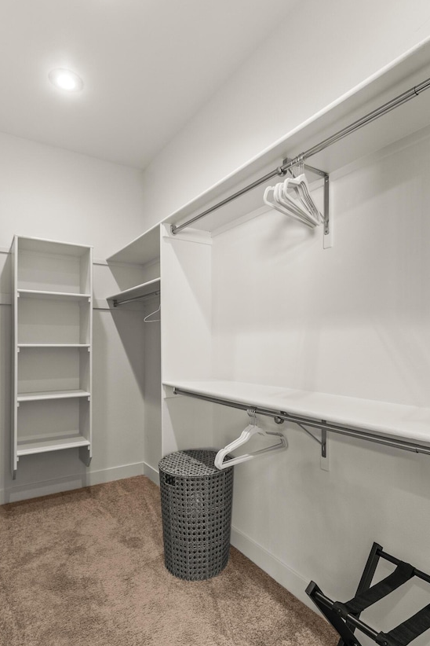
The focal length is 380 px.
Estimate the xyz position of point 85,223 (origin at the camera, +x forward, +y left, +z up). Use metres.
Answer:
(3.25, 1.11, 0.85)

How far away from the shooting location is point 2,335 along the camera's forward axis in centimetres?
284

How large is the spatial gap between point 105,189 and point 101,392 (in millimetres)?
1779

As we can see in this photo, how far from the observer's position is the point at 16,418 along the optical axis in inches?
101

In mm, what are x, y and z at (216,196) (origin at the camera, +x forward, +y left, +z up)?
(1907, -8, 626)

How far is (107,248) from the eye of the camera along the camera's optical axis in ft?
11.0

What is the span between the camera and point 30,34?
2016 millimetres

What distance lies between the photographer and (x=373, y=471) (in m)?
1.45

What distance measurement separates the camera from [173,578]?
74.8 inches

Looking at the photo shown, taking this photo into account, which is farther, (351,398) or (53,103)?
(53,103)

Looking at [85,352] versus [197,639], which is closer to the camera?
[197,639]

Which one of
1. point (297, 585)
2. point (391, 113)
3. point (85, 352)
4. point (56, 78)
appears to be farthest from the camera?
point (85, 352)

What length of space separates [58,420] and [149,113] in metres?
2.41

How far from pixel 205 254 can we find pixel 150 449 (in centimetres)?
187

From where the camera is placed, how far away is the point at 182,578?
74.4 inches

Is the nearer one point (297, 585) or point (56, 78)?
point (297, 585)

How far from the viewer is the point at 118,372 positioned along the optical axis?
334 cm

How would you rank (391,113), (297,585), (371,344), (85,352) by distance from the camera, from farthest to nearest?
(85,352) → (297,585) → (371,344) → (391,113)

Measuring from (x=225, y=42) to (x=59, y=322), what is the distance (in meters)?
2.22

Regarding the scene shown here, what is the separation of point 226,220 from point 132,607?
1.99 metres

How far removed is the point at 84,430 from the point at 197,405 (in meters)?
1.12

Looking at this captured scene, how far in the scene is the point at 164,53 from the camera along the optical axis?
2.18 m

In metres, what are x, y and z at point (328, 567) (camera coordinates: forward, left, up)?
(1.61, -0.48, -1.04)
